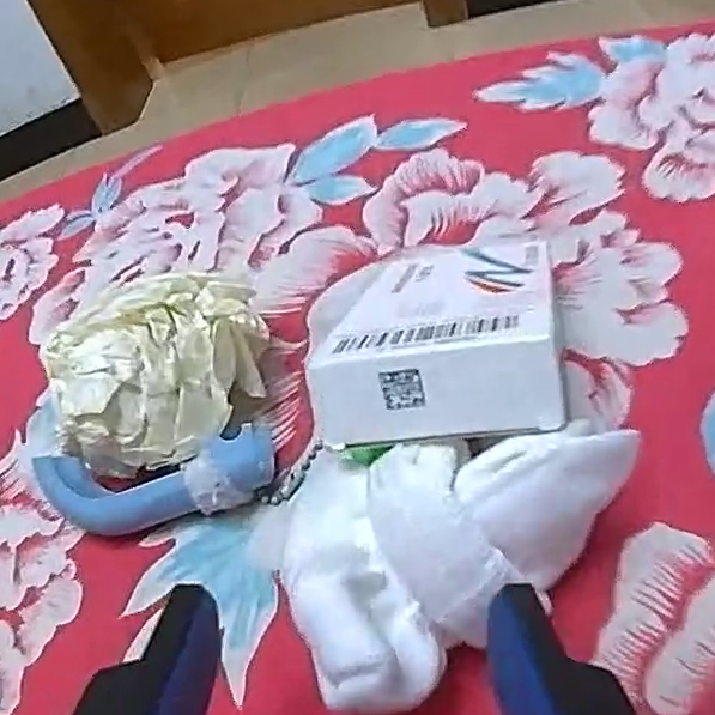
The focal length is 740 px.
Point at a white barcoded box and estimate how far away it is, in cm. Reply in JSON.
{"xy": [441, 352], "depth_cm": 13.5}
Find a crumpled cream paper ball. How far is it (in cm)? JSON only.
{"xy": [153, 364], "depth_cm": 18.5}
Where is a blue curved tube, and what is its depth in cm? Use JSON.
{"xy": [129, 496], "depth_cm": 19.4}
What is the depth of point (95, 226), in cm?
33.1
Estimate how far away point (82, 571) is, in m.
0.20
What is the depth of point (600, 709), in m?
0.08
